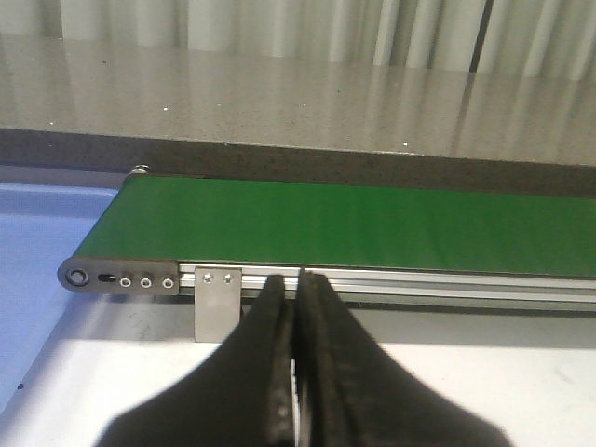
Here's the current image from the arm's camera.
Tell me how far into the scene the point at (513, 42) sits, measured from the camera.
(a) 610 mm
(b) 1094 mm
(b) 1094 mm
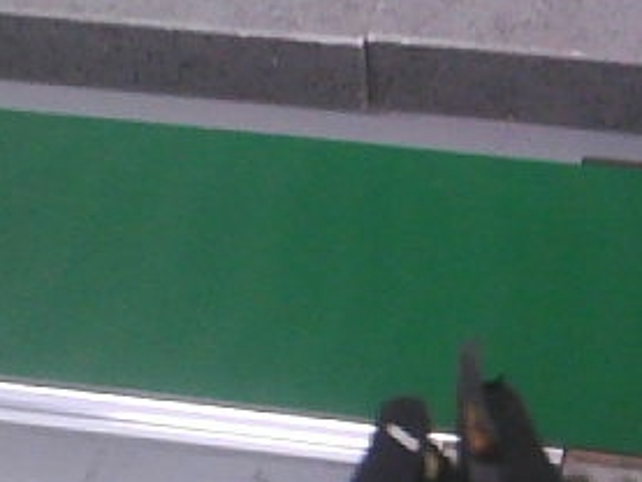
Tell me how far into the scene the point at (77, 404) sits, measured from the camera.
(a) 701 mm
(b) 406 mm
(b) 406 mm
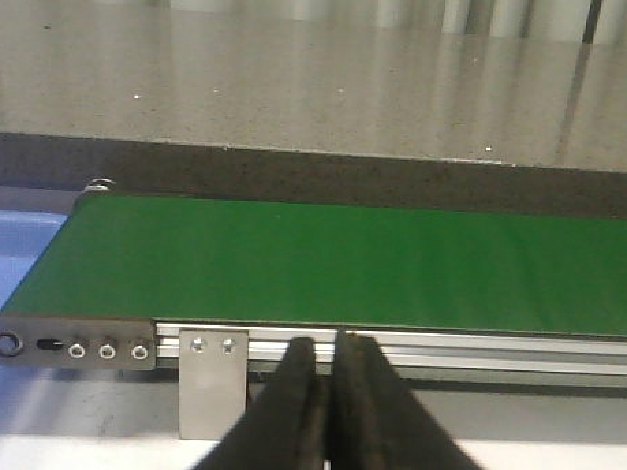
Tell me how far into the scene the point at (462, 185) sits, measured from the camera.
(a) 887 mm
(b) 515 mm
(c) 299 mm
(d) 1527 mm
(b) 515 mm
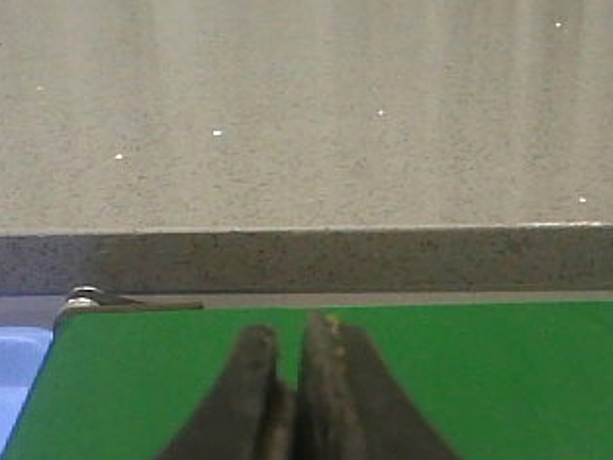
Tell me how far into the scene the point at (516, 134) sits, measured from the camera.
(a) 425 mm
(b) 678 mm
(b) 678 mm
